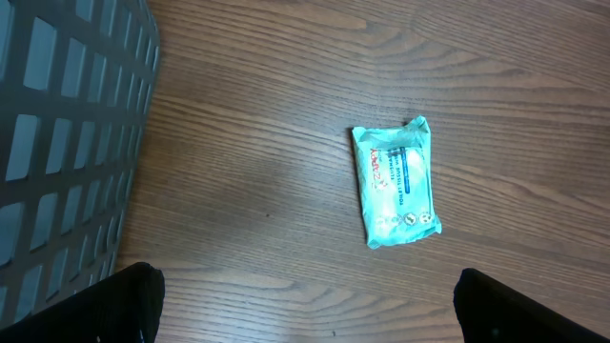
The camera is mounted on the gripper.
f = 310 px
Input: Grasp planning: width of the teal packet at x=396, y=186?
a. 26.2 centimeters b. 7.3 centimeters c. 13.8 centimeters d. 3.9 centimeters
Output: b.
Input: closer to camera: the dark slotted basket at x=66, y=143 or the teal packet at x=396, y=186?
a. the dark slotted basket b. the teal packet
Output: a.
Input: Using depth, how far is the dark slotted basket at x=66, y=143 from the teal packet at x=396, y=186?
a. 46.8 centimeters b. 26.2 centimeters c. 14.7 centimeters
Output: b.
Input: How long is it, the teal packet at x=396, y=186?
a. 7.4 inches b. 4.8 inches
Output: b.
